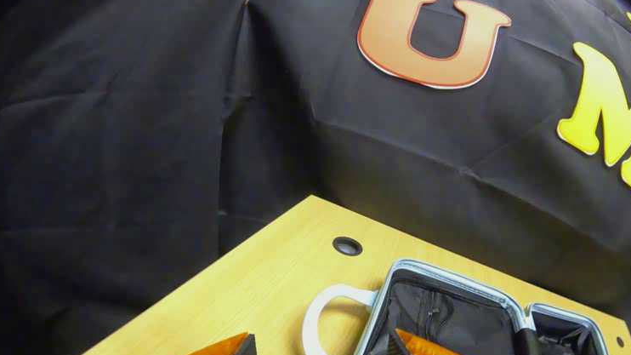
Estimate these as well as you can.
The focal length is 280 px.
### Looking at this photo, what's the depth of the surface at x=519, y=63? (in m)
0.36 meters or so.

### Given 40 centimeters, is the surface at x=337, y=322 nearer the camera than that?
yes

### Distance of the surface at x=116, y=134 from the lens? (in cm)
Estimated at 41 centimeters.

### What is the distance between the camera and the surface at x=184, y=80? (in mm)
About 462 millimeters from the camera.

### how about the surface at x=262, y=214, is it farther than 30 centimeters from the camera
yes

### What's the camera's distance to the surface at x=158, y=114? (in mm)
About 454 millimeters.

